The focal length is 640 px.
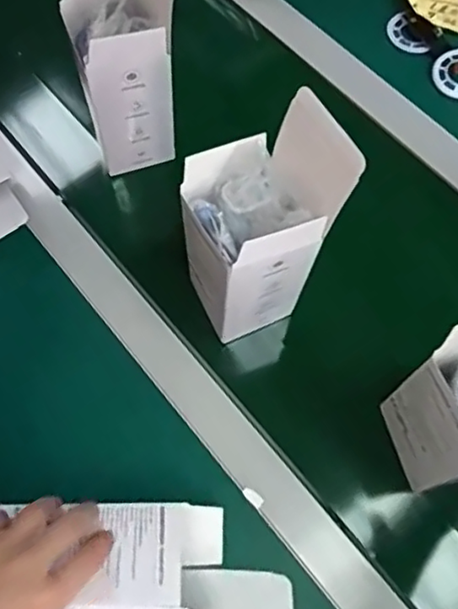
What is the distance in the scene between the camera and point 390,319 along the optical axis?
80.3 cm

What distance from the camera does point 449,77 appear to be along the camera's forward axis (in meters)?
0.669

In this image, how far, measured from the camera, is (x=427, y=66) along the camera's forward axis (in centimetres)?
67.7

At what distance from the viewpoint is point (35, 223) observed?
602mm

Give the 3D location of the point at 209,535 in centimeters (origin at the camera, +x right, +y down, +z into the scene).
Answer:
(-1.8, 17.7, 51.7)

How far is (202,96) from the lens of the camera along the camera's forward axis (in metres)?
0.993

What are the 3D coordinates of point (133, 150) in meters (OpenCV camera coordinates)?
(-0.094, -0.152, 0.599)

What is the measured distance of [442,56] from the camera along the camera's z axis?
68.0cm

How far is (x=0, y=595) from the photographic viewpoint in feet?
1.208

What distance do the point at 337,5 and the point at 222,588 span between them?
1.983ft

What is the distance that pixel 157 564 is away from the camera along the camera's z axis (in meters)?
0.451

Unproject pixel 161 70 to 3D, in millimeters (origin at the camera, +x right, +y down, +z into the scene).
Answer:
(-57, -195, 504)

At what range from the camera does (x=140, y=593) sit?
435mm

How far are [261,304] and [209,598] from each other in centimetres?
22.4

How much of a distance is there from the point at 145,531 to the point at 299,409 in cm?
39.7

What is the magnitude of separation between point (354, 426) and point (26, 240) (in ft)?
1.492
